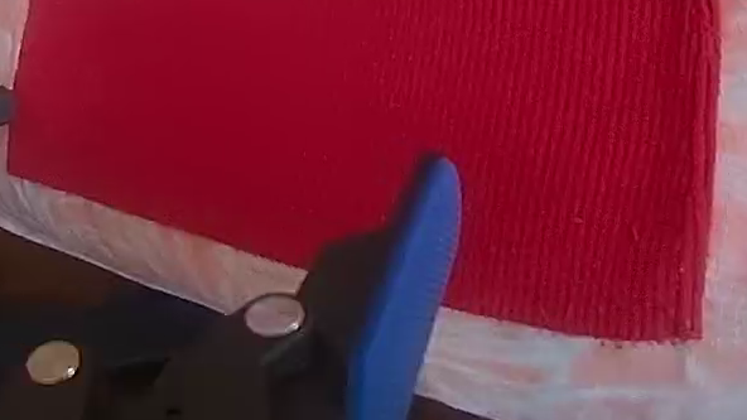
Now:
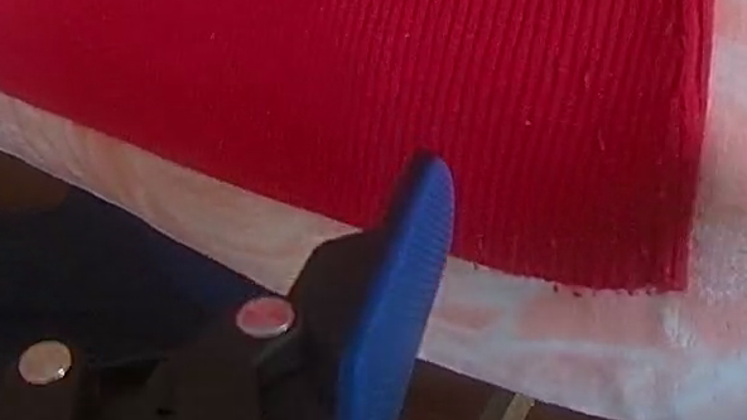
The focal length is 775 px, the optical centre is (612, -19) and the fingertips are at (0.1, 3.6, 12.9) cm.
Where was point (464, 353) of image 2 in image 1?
[520, 405]
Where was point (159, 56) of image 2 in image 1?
[249, 170]
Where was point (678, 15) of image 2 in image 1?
[690, 136]
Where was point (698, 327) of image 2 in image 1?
[713, 369]
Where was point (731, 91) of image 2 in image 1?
[730, 191]
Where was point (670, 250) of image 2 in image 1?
[689, 308]
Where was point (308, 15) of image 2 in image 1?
[389, 138]
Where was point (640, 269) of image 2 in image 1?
[667, 324]
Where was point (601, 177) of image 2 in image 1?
[635, 258]
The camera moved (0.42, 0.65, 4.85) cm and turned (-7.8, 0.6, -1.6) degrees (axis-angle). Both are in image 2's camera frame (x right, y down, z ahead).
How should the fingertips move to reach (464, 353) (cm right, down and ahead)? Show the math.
Same point in image 1: (520, 405)
Lens distortion: too large to triangulate
Depth: about 16.7 cm
Right of the camera: about -3.5 cm
Down from the camera: about 8.9 cm
From the fingertips = (right, down, depth) - fingertips = (-3.5, 8.9, 16.7) - (0.1, 3.6, 12.9) = (-3.6, 5.3, 3.8) cm
Between the fingers? no
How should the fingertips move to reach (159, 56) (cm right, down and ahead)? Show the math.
Same point in image 1: (249, 170)
Lens distortion: too large to triangulate
Depth: about 20.5 cm
Right of the camera: about -13.7 cm
Down from the camera: about 2.3 cm
From the fingertips = (right, down, depth) - fingertips = (-13.7, 2.3, 20.5) - (0.1, 3.6, 12.9) = (-13.8, -1.3, 7.6) cm
Between the fingers? no
